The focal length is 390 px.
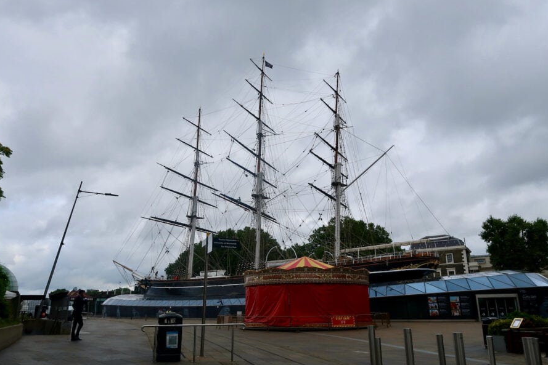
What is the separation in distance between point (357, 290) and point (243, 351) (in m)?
12.7

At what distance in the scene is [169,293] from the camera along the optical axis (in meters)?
45.6

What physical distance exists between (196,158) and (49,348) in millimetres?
47102

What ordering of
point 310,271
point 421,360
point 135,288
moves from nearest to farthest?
1. point 421,360
2. point 310,271
3. point 135,288

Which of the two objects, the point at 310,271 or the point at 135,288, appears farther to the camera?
the point at 135,288

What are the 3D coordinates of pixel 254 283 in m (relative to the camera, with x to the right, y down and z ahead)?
(-1.14, 5.97, 22.84)

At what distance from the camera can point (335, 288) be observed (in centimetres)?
2161

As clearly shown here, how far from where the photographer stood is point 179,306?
133 feet

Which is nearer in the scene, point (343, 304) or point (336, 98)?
point (343, 304)

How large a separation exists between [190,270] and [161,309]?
8.49m

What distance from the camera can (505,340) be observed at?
1191 centimetres

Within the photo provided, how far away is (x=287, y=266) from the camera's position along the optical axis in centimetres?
2238

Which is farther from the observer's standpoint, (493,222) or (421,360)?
(493,222)

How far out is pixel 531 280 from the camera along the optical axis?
2598cm

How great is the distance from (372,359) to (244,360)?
124 inches

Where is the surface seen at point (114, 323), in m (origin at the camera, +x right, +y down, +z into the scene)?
(-10.48, 9.31, 25.19)

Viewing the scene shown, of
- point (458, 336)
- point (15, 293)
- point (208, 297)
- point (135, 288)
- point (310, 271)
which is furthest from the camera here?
point (135, 288)

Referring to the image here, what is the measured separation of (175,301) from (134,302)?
19.0ft

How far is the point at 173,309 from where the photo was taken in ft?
133

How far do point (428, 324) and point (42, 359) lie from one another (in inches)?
909

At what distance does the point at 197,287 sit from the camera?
43.1 metres

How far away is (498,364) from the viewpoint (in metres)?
9.80

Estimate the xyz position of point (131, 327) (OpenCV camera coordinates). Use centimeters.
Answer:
(-778, 791, 2090)
